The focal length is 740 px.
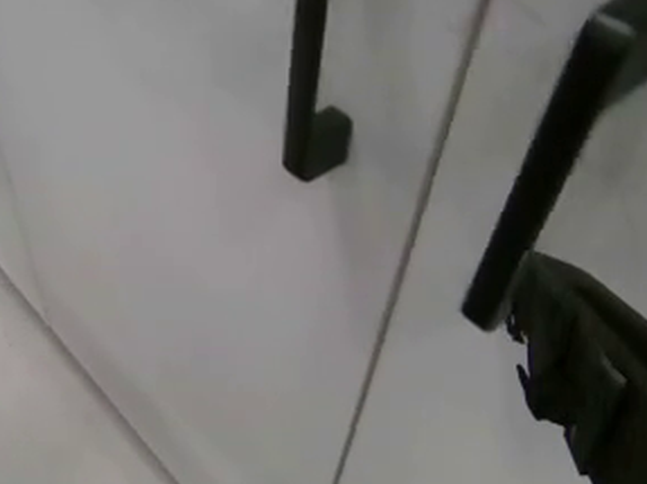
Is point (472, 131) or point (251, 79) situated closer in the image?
point (472, 131)

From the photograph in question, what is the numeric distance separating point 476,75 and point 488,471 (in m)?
0.147

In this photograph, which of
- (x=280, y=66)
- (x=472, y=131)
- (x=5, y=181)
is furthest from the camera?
(x=5, y=181)

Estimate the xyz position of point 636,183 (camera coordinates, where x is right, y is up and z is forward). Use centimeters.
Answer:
(6.8, 1.3, 17.9)

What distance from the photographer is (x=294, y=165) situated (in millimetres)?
244

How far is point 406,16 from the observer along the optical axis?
20.3 cm

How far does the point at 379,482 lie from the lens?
0.341 metres

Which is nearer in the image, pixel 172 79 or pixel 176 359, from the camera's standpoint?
pixel 172 79

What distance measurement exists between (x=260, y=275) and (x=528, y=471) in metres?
0.139

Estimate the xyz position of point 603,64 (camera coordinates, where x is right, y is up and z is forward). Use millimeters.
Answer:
(52, 33, 154)

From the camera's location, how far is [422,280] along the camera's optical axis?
0.249 metres

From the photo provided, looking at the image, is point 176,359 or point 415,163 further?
point 176,359

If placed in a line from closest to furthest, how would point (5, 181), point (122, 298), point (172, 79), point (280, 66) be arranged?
point (280, 66) < point (172, 79) < point (122, 298) < point (5, 181)

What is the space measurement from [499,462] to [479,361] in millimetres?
43

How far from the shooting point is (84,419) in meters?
0.776

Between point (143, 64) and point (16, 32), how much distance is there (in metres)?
0.165

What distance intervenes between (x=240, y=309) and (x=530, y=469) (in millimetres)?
165

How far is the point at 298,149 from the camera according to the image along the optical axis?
23.8cm

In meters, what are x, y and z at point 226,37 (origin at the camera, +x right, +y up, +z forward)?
(-0.036, 0.074, 0.268)

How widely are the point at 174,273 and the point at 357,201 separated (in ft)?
0.622

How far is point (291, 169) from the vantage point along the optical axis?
245 mm

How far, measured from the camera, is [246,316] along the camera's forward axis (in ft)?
1.202

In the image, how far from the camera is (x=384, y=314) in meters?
0.274
